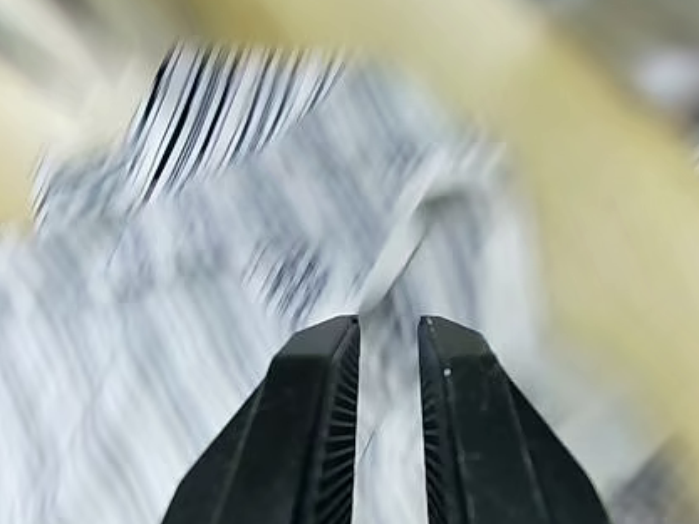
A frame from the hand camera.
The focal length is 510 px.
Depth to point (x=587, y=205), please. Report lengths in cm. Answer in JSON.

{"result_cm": 21.2}

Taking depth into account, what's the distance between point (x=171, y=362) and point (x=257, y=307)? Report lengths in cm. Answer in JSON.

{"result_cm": 4.8}

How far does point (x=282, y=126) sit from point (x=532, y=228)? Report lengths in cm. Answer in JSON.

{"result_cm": 13.4}

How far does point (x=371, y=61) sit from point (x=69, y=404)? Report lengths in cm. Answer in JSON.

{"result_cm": 21.9}

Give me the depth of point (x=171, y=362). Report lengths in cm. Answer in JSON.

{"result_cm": 23.2}

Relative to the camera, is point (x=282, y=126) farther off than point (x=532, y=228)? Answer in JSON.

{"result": true}

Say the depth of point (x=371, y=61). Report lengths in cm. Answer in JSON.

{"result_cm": 27.0}

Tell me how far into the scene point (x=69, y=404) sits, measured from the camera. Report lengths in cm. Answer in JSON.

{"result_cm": 24.0}

